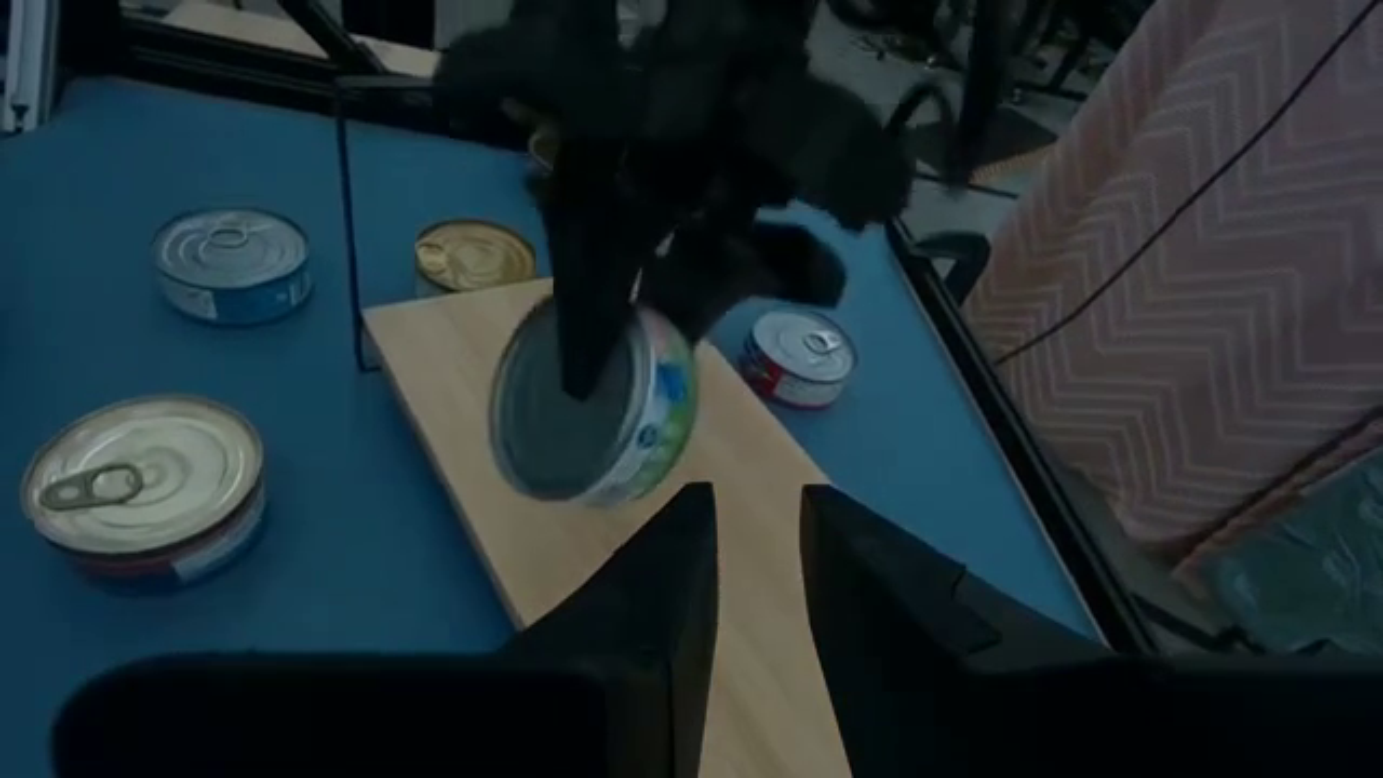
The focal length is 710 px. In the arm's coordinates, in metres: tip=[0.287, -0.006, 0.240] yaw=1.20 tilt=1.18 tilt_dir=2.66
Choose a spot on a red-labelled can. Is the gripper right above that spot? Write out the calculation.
Red-labelled can: pixel (798, 353)
Going straight down, the gripper lands: below the picture
Offset right in the picture ≈ 0.121 m
Offset up in the picture ≈ 0.325 m
Picture right, in the arm's axes = (cos(yaw), sin(yaw)) = (cos(1.20), sin(1.20)) = (0.362, 0.932)
Picture up, in the arm's axes = (-sin(yaw), cos(yaw)) = (-0.932, 0.362)
Move = offset right * picture right + offset up * picture up = 0.121 * (0.362, 0.932) + 0.325 * (-0.932, 0.362) = (-0.259, 0.230) m
Goal = tip + move = (0.287, -0.006) + (-0.259, 0.230) = (0.028, 0.224) m
Distance to move = sqrt((-0.259)^2 + 0.230^2) = 0.346 m
Lined up (within 0.02 m)? 0.346 >= 0.02, so no
